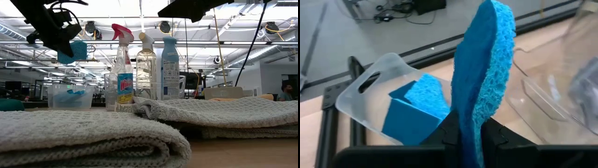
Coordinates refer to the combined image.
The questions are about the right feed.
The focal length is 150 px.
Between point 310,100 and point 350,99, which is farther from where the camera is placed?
point 310,100

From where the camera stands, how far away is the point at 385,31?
196.2 centimetres

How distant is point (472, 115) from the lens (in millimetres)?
73

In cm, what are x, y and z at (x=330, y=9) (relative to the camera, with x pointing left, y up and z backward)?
(202.1, 127.1, -251.1)

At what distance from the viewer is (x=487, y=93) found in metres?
0.072

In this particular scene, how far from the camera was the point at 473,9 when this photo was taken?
2095 mm

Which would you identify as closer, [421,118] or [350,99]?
[421,118]

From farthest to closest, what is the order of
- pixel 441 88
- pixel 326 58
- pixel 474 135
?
pixel 326 58, pixel 441 88, pixel 474 135

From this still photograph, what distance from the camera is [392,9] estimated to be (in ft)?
7.282

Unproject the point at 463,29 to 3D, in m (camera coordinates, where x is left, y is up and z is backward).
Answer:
(-0.158, 0.692, -1.846)

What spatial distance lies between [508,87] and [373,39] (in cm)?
199.2

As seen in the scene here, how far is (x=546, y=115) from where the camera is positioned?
0.285 metres

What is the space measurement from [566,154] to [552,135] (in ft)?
0.931

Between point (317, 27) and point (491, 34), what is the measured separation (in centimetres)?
300.0

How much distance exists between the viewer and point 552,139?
25.8 centimetres

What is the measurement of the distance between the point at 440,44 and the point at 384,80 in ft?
4.699

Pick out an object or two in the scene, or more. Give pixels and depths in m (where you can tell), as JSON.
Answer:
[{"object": "clear tub", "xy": [361, 94]}, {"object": "blue sponge", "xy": [484, 70], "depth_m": 0.072}]

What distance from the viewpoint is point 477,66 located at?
78mm
